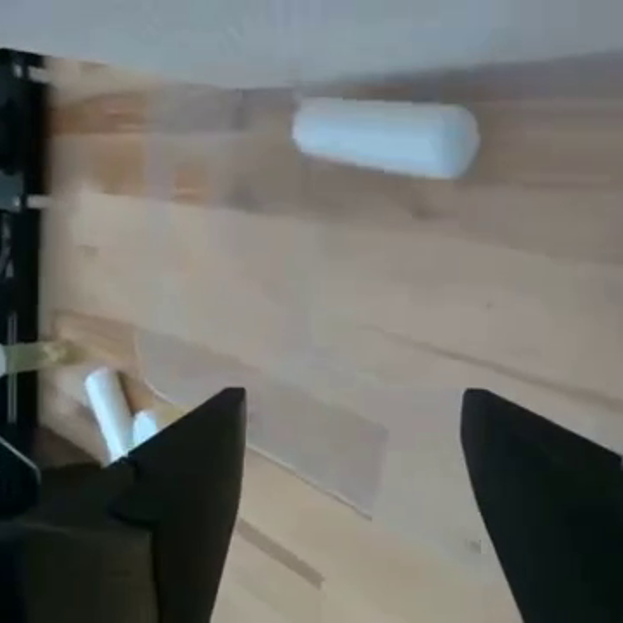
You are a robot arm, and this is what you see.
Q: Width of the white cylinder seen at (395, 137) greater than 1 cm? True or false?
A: true
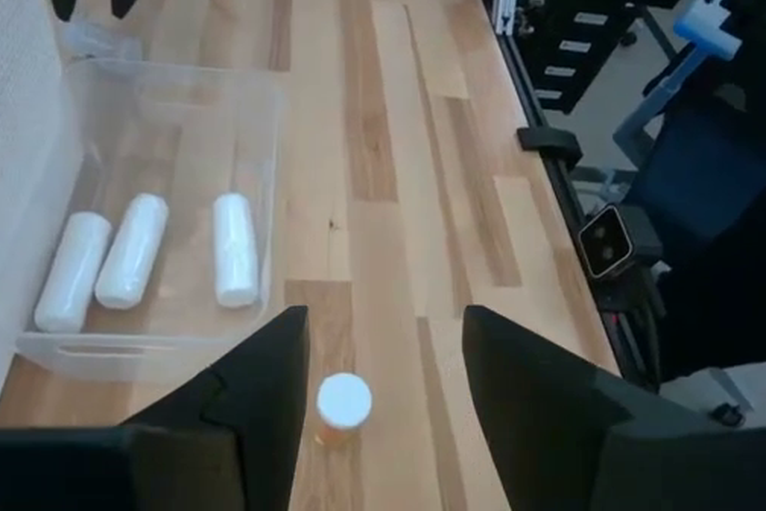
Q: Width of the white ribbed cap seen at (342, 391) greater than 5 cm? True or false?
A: false
